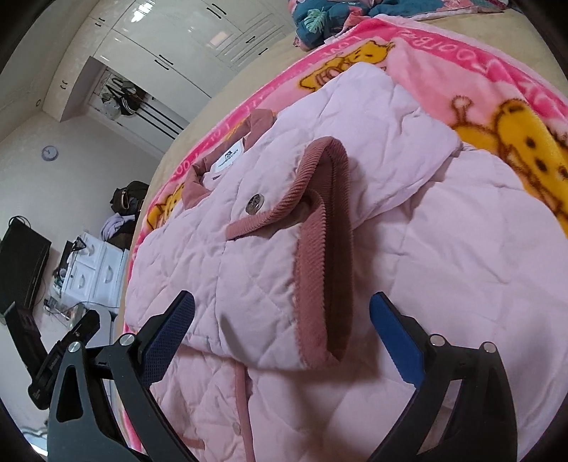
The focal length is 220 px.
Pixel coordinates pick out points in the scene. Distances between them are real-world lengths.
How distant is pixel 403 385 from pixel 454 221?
0.099 metres

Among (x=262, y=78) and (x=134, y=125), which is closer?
(x=262, y=78)

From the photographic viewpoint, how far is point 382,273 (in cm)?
12.4

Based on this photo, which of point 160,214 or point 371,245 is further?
point 160,214

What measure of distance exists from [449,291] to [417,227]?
4.7 centimetres

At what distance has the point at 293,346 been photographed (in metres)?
0.097

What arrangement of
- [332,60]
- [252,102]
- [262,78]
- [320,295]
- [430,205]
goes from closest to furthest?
1. [320,295]
2. [430,205]
3. [332,60]
4. [252,102]
5. [262,78]

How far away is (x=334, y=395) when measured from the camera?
10.4cm

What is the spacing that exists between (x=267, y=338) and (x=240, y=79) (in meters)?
1.326

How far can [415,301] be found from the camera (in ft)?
0.333

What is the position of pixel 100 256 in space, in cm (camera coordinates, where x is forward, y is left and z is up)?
(123.1, 139.5, -17.5)

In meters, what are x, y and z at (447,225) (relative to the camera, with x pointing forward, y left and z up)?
(0.105, -0.100, 0.005)

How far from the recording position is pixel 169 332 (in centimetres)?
7.9

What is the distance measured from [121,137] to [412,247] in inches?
148.57

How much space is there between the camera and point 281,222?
0.126 m

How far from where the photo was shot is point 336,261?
115 mm

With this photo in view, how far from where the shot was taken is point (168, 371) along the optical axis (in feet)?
0.730
